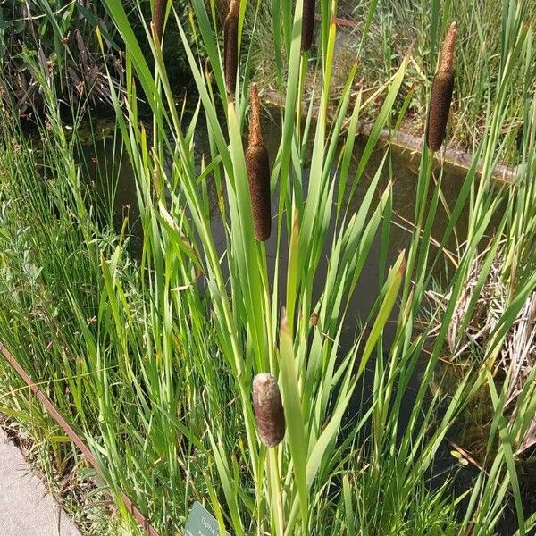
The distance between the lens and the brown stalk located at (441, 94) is 157 cm.
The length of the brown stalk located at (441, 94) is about 20 cm.
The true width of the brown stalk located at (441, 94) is 3 cm.
